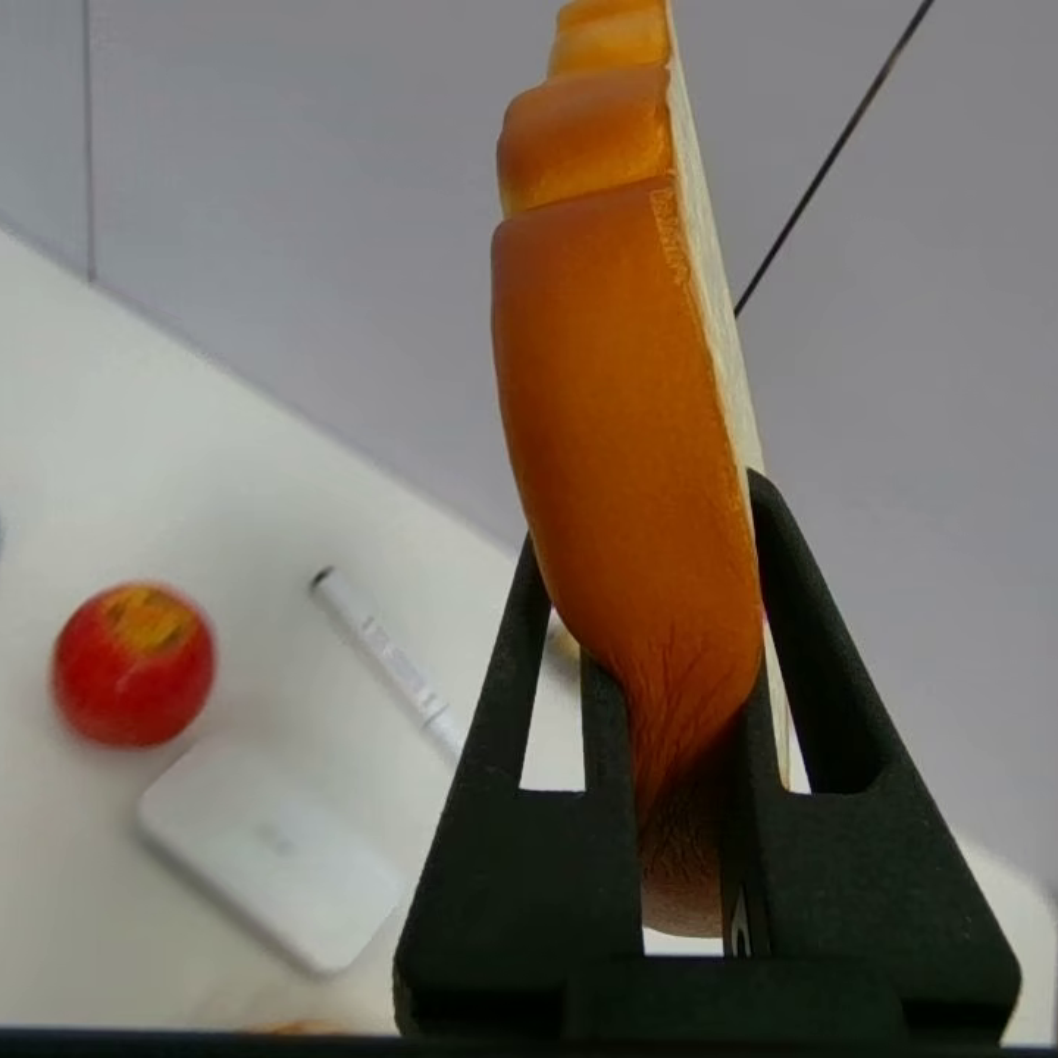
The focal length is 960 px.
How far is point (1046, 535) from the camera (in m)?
0.479
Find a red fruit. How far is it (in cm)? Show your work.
Pixel: (131, 663)
Edges: (132, 584), (132, 745)
Size in pixels = 745 − 584 = 161 px
Physical size ≈ 7.9 cm
Depth = focal length × physical size ÷ size in pixels = 960 × 7.9 ÷ 161 = 47.1 cm
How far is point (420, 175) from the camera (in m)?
0.511
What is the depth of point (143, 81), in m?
0.549
